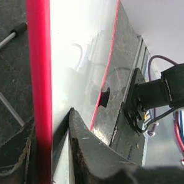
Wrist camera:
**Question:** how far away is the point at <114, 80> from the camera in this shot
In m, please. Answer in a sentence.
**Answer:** Relative to the camera, the point at <114, 80> sits at a depth of 0.524 metres.

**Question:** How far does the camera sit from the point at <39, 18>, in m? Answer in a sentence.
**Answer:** From where the picture was taken, the point at <39, 18> is about 0.070 metres away.

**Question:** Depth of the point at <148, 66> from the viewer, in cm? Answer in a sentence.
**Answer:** Seen from the camera, the point at <148, 66> lies at a depth of 79.1 centimetres.

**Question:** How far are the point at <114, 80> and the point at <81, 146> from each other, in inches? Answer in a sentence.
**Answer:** The distance from the point at <114, 80> to the point at <81, 146> is 17.2 inches.

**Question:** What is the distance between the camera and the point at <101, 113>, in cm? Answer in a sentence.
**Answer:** The point at <101, 113> appears at a camera distance of 42.7 centimetres.

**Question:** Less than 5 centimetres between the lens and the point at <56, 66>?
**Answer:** No

